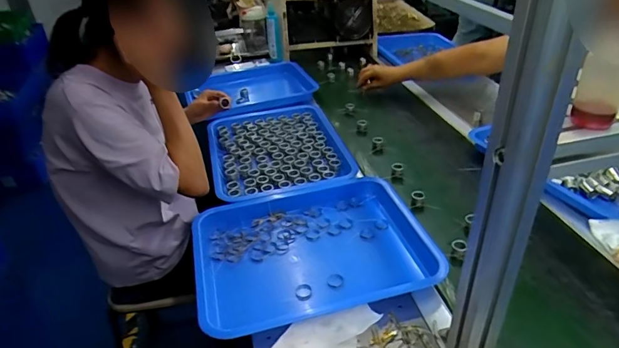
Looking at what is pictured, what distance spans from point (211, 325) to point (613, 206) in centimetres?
73.3

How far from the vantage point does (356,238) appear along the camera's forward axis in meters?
0.756

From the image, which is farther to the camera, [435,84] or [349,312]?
[435,84]

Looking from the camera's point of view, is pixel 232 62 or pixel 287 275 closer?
pixel 287 275

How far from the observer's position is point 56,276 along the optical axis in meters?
1.714

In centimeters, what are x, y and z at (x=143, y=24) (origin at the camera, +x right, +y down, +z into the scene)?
(-32.8, -29.6, 85.7)

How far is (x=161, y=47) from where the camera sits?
0.938 metres

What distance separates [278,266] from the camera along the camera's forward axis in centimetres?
71.2

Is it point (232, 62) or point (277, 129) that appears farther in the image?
point (232, 62)

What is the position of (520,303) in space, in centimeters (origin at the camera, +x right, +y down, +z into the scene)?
(31.6, 19.4, 64.8)

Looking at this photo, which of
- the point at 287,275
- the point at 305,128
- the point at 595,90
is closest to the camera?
the point at 595,90

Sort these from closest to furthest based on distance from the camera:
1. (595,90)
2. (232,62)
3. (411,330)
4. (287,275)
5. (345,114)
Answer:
(595,90) → (411,330) → (287,275) → (345,114) → (232,62)

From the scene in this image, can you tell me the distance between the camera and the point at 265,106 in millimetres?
1187

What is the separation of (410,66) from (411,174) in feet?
1.408

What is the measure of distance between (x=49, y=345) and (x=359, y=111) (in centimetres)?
133.5

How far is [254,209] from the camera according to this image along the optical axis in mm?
803

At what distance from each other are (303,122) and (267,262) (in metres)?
0.438

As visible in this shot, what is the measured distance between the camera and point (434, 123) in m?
1.069

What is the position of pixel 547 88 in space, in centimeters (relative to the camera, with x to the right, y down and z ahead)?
(18.6, -6.7, 33.9)

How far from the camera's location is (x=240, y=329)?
1.901ft

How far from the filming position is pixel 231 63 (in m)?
1.491

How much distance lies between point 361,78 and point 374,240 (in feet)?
1.990

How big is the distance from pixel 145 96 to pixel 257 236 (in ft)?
1.218
